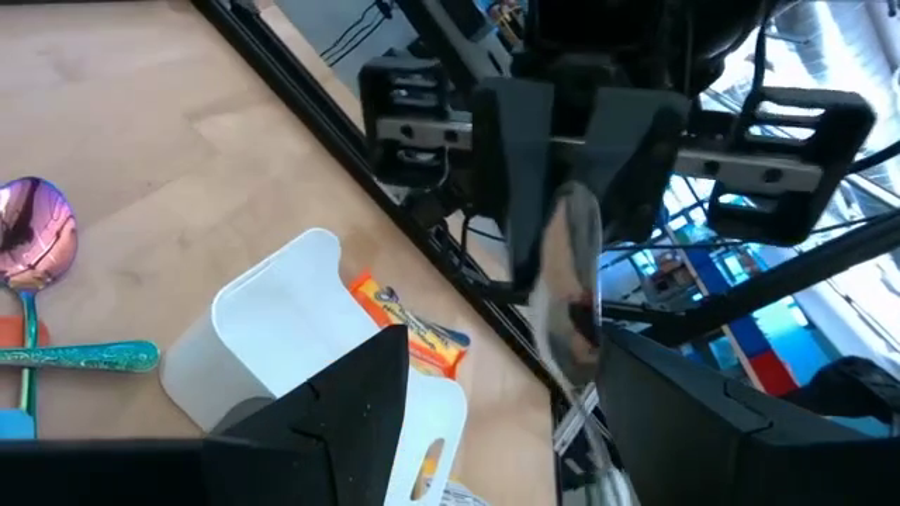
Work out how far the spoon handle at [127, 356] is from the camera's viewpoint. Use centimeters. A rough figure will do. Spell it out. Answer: twenty-six centimetres
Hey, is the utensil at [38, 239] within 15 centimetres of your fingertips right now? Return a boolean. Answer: false
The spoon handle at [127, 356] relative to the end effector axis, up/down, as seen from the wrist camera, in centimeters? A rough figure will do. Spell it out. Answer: nine centimetres down
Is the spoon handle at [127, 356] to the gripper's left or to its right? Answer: left
